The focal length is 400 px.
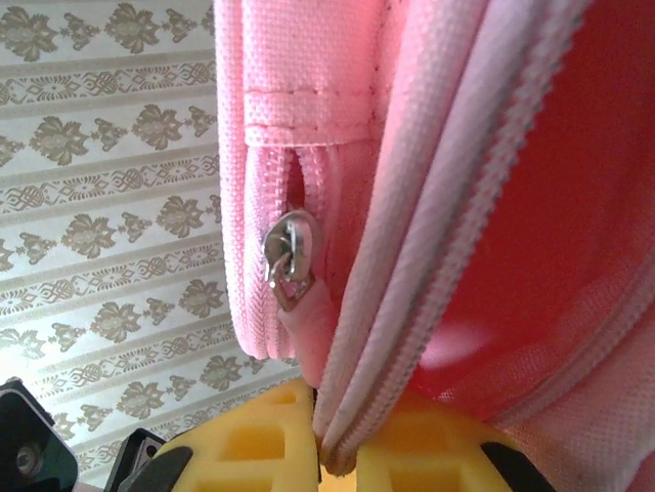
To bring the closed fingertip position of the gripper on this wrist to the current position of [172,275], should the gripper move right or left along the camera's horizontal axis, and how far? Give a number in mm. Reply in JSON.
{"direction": "left", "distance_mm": 259}

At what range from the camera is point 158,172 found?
61.9 centimetres

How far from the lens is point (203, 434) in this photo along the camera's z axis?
6.7 cm

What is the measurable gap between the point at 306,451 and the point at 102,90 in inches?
26.08

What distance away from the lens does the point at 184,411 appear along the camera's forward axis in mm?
688

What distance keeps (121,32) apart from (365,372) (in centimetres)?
68.2

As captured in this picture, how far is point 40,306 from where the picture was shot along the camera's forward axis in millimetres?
586

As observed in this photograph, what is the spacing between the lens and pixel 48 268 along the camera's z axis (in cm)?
58.3

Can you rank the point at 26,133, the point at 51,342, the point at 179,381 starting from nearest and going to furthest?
the point at 26,133
the point at 51,342
the point at 179,381

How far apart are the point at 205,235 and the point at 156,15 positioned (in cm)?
33.6

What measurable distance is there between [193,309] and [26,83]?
1.310ft

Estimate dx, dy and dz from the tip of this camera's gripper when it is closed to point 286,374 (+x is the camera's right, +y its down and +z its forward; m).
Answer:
(-0.084, 0.205, 0.654)

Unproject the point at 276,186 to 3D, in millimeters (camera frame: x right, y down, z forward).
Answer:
(-11, -12, 82)

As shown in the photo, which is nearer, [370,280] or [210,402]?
[370,280]

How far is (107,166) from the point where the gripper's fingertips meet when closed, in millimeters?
620

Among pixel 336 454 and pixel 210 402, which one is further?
pixel 210 402

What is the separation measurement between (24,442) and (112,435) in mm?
641

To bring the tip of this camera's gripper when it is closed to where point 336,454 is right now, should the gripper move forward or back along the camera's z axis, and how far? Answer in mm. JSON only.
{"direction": "back", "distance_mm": 25}

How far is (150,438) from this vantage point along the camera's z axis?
0.183 metres

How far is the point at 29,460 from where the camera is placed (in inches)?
4.74

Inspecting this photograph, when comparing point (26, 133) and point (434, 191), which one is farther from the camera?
point (26, 133)

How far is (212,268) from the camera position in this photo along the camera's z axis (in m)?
0.670

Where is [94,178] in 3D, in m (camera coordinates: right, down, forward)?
(-0.350, -0.099, 0.588)

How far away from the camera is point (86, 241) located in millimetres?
596

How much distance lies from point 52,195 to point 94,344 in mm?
235

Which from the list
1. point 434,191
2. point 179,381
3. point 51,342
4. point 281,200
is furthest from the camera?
point 179,381

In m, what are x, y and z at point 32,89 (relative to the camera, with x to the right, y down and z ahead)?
(-0.412, -0.215, 0.545)
